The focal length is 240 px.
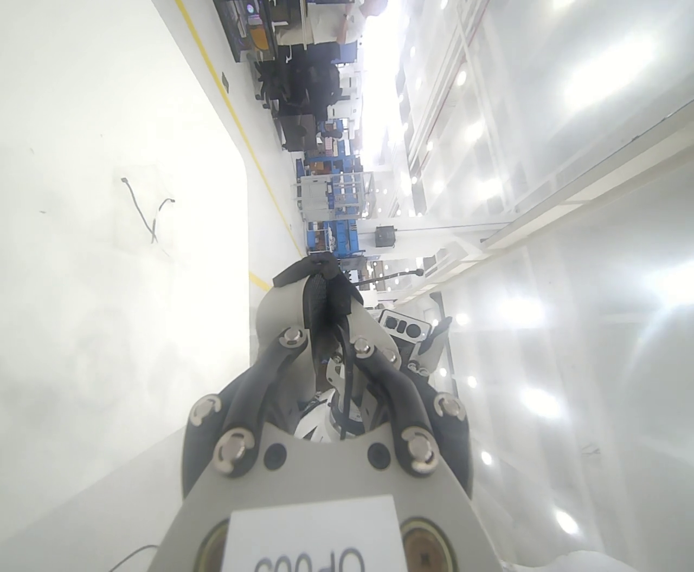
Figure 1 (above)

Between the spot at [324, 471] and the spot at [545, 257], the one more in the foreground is the spot at [324, 471].
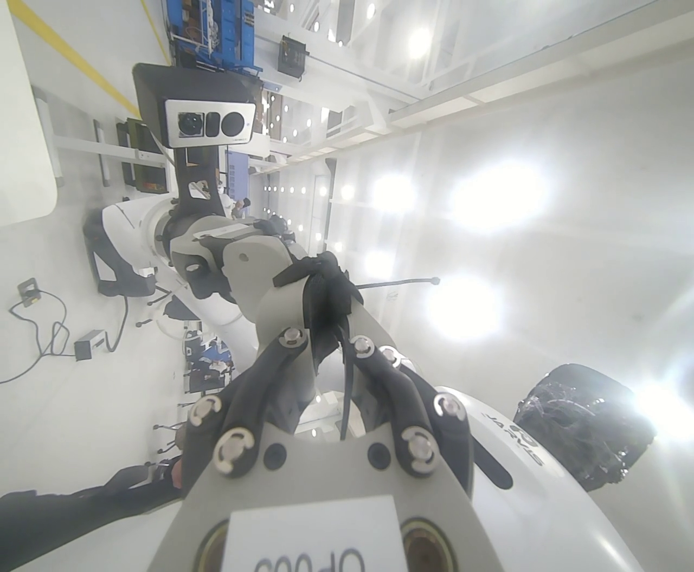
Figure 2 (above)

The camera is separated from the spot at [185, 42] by 14 feet.
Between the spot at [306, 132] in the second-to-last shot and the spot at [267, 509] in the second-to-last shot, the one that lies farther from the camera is the spot at [306, 132] in the second-to-last shot.
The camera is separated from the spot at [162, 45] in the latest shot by 12 feet.
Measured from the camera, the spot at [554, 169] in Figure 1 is 13 feet away.
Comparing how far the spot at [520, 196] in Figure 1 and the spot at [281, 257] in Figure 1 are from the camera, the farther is the spot at [520, 196] in Figure 1.
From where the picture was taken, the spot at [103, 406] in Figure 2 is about 6 feet away.
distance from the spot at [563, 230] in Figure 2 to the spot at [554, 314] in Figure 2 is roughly 4 feet
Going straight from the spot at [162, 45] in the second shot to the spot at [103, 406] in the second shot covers 16 feet.
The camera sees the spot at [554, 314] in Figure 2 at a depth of 13 feet.
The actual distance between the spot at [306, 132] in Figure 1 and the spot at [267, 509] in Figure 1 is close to 16 feet.
